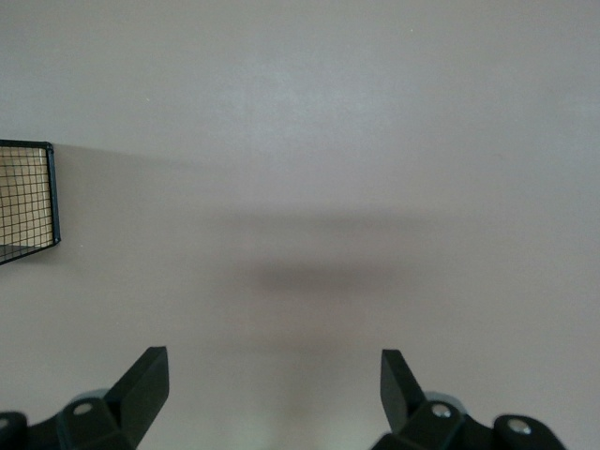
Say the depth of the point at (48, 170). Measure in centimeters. Approximately 54.3 centimeters.
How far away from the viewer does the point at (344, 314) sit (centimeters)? Roughly 59.0 centimeters.
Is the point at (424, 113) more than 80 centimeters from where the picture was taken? No.
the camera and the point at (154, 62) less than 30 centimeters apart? No.
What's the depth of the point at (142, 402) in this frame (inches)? Around 5.0 inches.
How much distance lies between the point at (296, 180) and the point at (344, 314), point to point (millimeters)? Approximately 230 millimeters.
